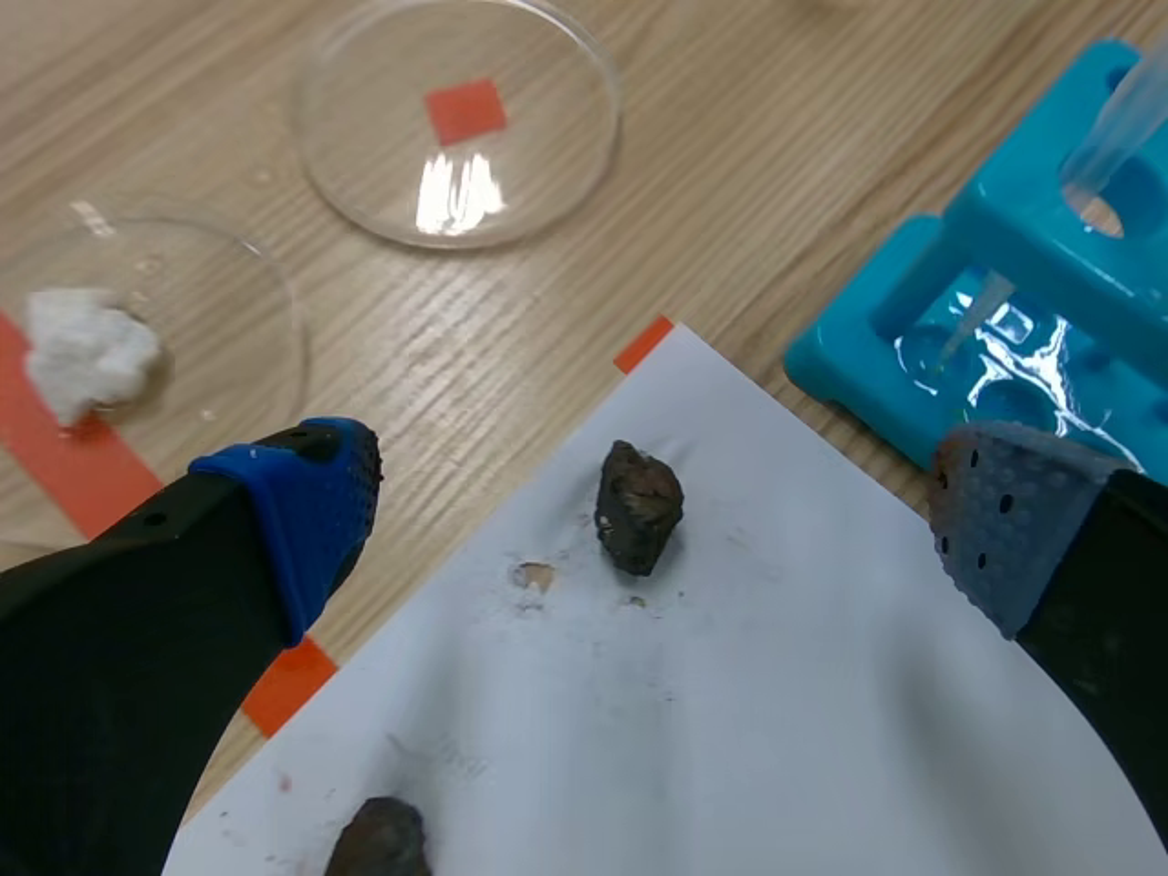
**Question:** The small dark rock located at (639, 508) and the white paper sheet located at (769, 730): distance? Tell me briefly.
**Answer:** Estimated: 5.7 centimetres.

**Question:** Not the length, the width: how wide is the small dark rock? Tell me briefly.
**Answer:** About 1.8 centimetres, judging by the image.

